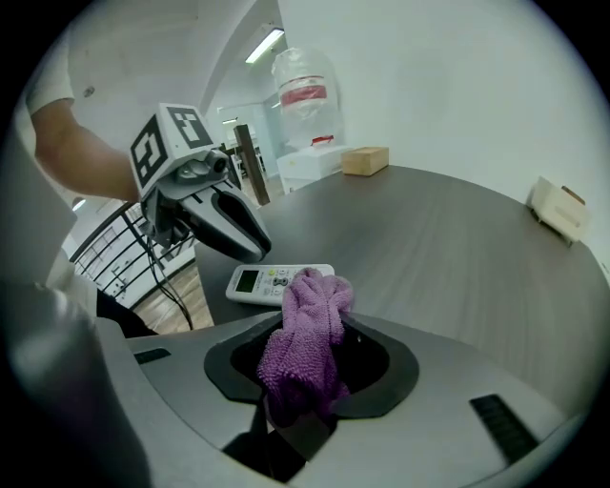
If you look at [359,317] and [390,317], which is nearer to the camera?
[359,317]

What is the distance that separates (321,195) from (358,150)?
12.55 inches

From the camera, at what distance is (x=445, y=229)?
203 mm

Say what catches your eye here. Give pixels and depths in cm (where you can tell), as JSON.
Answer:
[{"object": "clear plastic bag", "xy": [307, 91]}, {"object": "bunched purple cloth", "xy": [318, 299], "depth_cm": 10.0}]

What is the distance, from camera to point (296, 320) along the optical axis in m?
0.084

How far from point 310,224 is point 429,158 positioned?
60.2 cm

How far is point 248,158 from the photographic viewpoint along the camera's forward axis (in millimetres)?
1685

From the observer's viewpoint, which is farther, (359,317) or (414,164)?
(414,164)

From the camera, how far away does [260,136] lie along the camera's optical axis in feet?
11.478

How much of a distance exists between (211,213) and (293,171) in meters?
0.596

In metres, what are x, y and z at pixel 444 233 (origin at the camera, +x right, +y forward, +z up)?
(0.231, 0.197, 0.016)

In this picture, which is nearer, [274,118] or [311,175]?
[311,175]

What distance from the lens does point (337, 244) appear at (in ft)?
0.729

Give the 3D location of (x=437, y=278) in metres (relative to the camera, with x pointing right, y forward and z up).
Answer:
(0.157, 0.142, -0.046)

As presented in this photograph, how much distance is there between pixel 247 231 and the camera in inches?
7.06

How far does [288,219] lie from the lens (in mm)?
311

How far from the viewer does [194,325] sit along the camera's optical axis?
0.875m

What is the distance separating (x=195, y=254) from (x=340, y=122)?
773 millimetres
